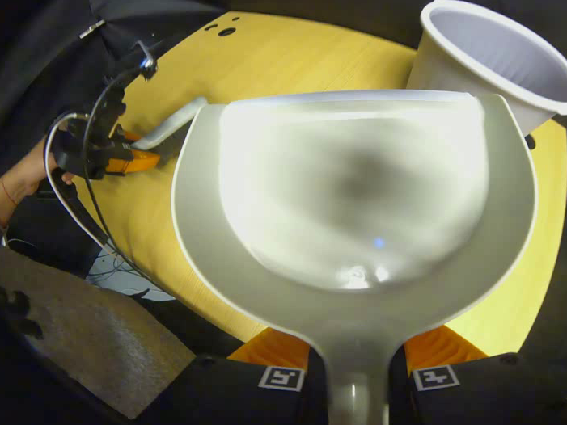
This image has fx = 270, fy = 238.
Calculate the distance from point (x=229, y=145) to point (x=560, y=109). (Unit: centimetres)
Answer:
33.1
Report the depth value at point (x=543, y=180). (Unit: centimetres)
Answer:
31.1
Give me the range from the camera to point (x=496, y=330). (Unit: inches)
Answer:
11.1
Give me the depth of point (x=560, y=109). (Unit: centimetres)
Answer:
12.8
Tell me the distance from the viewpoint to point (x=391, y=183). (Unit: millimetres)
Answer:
145
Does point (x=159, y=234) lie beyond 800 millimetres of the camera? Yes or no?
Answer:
No.
